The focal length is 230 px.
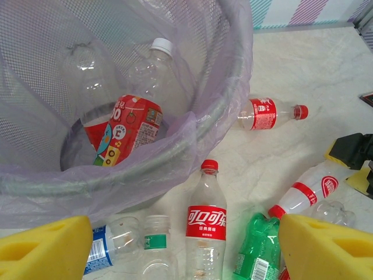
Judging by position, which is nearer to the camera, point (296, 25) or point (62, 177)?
point (62, 177)

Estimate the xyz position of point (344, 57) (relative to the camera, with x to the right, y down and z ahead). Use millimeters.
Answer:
(432, -223, 606)

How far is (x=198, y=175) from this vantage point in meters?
0.423

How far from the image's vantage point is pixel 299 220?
0.082 meters

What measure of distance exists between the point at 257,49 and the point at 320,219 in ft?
1.371

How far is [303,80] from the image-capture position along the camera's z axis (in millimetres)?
556

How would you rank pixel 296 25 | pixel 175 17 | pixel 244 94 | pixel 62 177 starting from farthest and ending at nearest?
pixel 296 25, pixel 175 17, pixel 244 94, pixel 62 177

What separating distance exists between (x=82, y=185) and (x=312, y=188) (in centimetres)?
38.5

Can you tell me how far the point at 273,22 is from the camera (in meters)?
0.632

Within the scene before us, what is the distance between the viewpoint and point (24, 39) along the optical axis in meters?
0.260

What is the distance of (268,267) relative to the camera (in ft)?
1.041

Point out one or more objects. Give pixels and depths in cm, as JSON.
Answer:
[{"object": "red-labelled bottle", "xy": [207, 224], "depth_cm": 33.1}]

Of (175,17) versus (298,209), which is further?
(298,209)

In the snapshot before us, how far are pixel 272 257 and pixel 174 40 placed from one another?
32.5cm

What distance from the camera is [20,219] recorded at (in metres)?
0.125

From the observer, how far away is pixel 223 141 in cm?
46.1

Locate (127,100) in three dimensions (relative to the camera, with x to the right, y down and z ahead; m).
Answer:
(-0.065, -0.046, 0.267)

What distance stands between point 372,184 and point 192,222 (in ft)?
0.968
